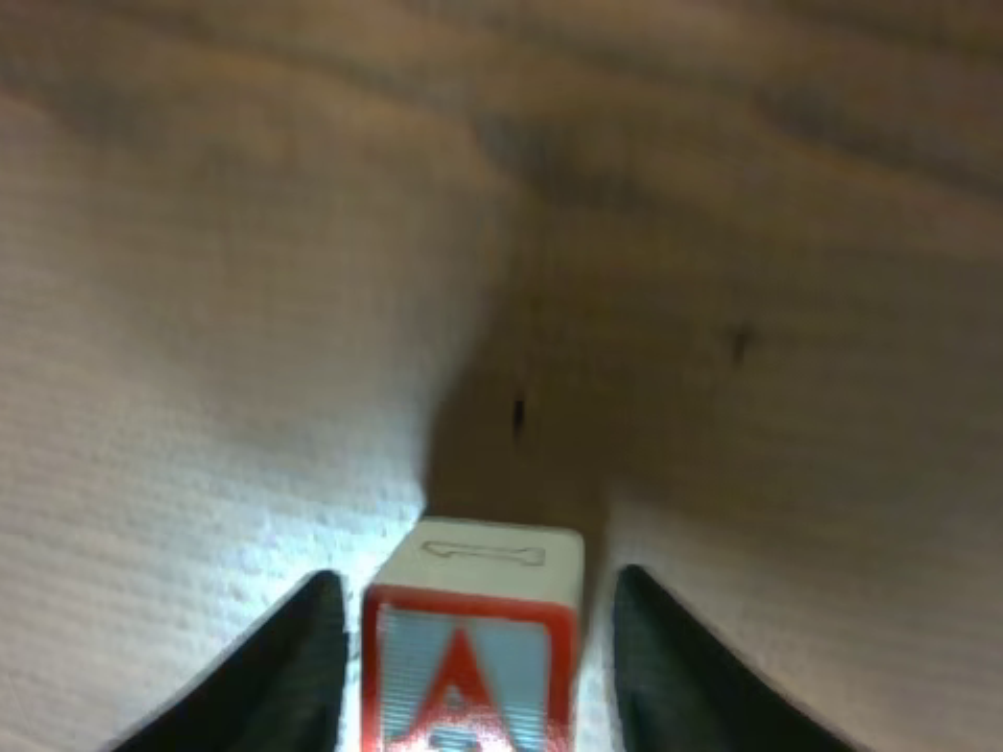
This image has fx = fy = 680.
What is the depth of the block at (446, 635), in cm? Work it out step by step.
True size ≈ 2.6 cm
Edges: (362, 635), (577, 635)
Size in the image = 577 - 362 = 215 px
Distance from the camera = focal length × true size / size in the image = 680 × 2.6 / 215 = 8.2 cm
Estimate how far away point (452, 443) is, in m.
0.118
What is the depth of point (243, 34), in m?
0.117
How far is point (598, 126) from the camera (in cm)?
10.9
